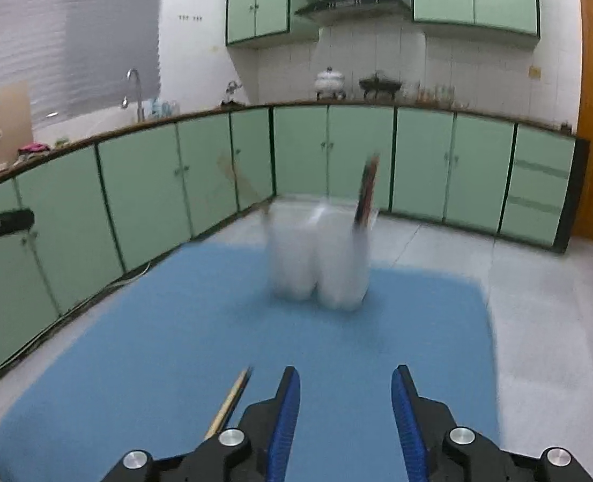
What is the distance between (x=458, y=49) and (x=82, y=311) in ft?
9.33

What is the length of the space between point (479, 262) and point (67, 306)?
2.10 metres

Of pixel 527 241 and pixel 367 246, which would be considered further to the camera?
pixel 527 241

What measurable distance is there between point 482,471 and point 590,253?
248.7 cm

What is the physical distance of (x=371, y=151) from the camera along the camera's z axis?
6.739ft

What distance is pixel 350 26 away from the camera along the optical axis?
2266mm

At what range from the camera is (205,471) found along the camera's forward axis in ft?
0.20

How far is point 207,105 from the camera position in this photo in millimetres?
2461

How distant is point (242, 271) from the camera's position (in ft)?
1.82

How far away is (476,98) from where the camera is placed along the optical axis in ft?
6.49

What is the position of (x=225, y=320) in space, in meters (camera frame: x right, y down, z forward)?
(-0.099, 0.106, 0.437)

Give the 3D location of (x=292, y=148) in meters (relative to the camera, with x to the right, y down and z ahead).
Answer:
(-0.043, -0.683, 2.363)

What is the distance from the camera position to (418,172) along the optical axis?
1.94 metres

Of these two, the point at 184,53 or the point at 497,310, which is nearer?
the point at 497,310

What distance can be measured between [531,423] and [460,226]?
1.45 m

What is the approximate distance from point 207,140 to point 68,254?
1032mm

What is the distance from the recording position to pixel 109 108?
176.4cm

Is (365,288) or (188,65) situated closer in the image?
(365,288)

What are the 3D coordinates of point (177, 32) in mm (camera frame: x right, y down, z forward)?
(-949, -1596, 2013)

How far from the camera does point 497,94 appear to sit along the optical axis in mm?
1871

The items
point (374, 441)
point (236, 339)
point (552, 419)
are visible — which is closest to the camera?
point (374, 441)

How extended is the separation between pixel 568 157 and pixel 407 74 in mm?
1326

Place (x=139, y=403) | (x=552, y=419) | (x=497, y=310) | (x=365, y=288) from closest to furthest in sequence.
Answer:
(x=139, y=403) < (x=365, y=288) < (x=552, y=419) < (x=497, y=310)
